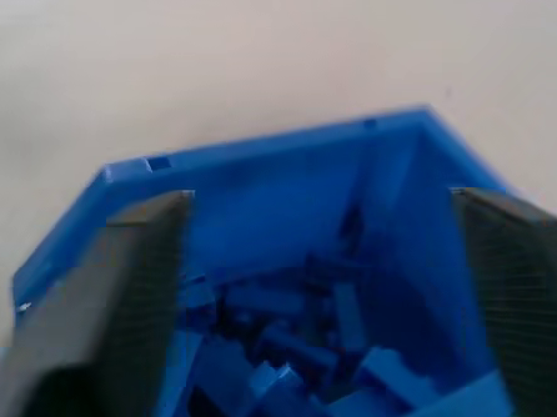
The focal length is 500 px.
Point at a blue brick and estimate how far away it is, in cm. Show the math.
Location: (315, 363)
Endpoints: (260, 337), (333, 374)
Size in pixels = √((333 - 260)² + (374 - 337)²) = 82 px
Actual size ≈ 3.2 cm
Depth = focal length · actual size / size in pixels = 500 · 3.2 / 82 = 19.5 cm
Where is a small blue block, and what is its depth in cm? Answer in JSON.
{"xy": [382, 370], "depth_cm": 18.1}
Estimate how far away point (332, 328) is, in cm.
21.2
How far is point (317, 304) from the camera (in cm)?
22.0
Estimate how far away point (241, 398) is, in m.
0.175
